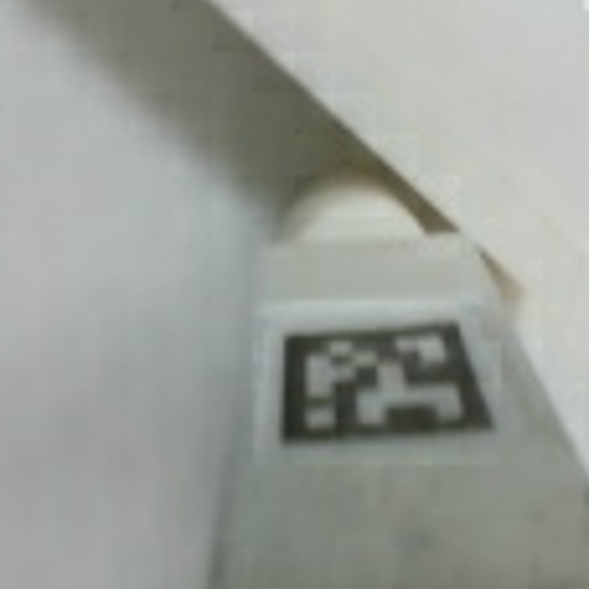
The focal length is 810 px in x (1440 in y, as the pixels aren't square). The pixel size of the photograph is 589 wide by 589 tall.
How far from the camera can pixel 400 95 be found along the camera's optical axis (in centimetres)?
11.9

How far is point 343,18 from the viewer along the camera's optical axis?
0.387 ft

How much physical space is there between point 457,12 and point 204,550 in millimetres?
73

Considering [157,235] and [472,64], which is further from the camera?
[157,235]

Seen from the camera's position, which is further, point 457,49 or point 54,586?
point 54,586

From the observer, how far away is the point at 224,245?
5.78 inches

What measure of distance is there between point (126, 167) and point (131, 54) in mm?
11

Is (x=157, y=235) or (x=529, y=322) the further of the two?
(x=157, y=235)

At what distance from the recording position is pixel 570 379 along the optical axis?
124mm

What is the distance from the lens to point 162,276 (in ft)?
0.483

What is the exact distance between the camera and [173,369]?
0.149 metres

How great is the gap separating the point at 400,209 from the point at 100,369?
0.190ft

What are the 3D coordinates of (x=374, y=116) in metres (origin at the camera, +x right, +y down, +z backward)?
(0.012, -0.015, -0.120)

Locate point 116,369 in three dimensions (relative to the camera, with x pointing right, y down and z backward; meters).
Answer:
(-0.032, 0.008, -0.149)

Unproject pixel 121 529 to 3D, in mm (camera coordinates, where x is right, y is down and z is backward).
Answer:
(-32, 25, -152)

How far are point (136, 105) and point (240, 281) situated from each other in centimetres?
2.4

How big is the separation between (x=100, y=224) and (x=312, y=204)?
1.51 inches

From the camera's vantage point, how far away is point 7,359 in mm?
148

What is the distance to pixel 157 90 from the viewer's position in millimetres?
144

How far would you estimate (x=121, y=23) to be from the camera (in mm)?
142

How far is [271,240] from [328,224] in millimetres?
23
